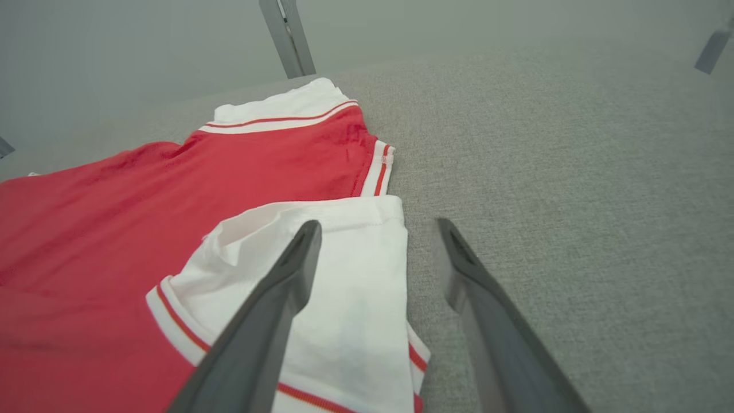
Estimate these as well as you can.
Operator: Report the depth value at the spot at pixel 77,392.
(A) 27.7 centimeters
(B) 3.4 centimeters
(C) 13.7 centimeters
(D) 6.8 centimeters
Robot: C
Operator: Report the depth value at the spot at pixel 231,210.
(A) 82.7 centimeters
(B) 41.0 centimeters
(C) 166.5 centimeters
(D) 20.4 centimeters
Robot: D
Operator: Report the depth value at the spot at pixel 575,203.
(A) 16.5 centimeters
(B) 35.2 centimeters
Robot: A
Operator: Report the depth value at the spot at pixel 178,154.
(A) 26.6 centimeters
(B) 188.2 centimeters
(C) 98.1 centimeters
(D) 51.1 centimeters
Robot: A
